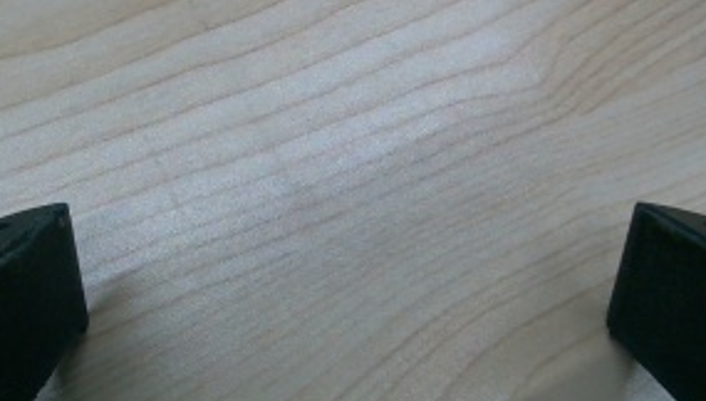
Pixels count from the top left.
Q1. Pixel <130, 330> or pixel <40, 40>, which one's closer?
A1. pixel <130, 330>

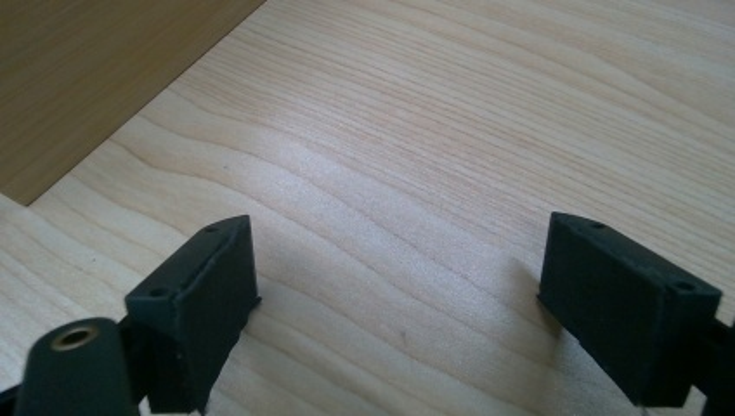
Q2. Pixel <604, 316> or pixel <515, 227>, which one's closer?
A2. pixel <604, 316>

